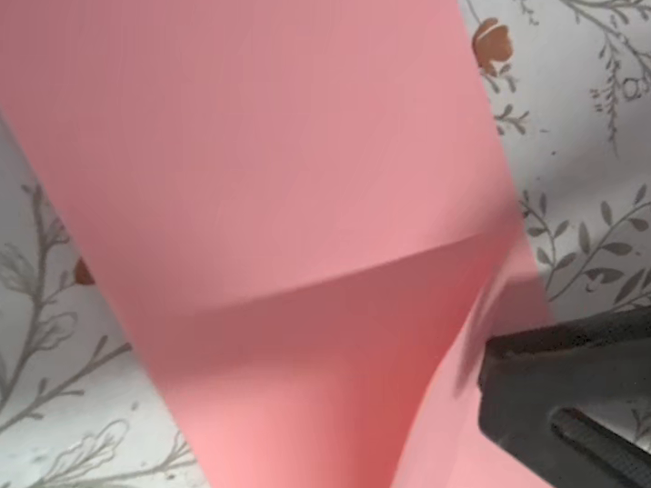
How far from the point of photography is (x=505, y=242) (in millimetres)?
157

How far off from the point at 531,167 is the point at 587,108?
23 millimetres

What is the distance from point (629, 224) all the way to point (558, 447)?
0.07 meters

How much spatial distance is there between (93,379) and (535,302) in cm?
11.0

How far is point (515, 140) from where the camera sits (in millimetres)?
155

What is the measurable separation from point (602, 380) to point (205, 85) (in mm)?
100

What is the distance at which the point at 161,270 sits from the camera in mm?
133

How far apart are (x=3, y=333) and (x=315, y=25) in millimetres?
87

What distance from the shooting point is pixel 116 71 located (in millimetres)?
126

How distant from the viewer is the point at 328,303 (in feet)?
0.47

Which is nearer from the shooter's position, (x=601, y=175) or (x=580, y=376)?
(x=580, y=376)

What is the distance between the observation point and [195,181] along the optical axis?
133 mm

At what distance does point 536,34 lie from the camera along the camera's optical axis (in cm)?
15.4

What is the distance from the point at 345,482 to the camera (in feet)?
0.49

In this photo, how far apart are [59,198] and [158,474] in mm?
59

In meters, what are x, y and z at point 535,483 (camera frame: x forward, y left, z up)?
(0.168, -0.061, -0.065)

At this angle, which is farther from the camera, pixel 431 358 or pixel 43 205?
pixel 431 358

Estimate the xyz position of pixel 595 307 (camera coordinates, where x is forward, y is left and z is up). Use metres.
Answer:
(0.169, -0.077, -0.017)

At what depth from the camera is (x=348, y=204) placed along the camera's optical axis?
143 millimetres

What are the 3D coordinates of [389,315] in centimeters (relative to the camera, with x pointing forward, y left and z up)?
(14.9, -1.6, -1.7)
